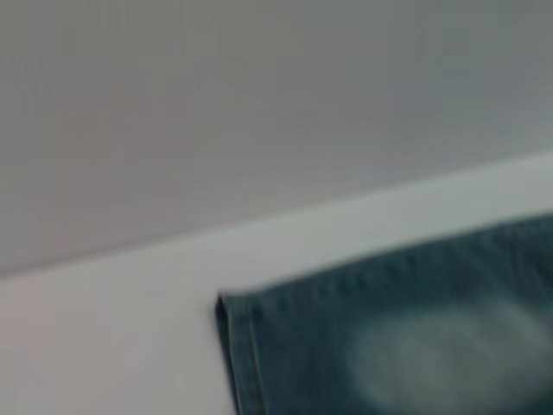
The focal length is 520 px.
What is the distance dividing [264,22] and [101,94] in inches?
4.99

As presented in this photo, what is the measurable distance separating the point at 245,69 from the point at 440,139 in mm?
203

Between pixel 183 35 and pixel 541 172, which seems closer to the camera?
pixel 183 35

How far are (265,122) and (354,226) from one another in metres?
0.138

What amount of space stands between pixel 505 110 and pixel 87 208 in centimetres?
37.9

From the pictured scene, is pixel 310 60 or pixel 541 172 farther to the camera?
pixel 541 172

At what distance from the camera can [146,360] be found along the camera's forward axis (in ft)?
1.222

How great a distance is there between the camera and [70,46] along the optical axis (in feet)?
1.144

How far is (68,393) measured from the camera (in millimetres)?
352

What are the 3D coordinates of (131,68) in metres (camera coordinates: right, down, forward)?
(-0.097, -0.099, 0.370)

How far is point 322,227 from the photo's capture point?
0.495m

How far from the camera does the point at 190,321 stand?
40.1 centimetres

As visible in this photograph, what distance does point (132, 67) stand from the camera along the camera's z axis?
369 millimetres

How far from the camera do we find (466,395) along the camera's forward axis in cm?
35.9

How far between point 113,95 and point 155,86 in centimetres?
3.0

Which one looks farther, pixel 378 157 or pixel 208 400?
pixel 378 157

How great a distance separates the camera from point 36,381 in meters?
0.361

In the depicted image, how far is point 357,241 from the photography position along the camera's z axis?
472 millimetres

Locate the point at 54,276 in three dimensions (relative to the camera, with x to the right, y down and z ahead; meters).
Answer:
(-0.182, 0.056, 0.447)

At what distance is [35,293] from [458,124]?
0.396 m

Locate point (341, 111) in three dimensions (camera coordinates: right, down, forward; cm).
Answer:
(5.9, -8.3, 44.1)
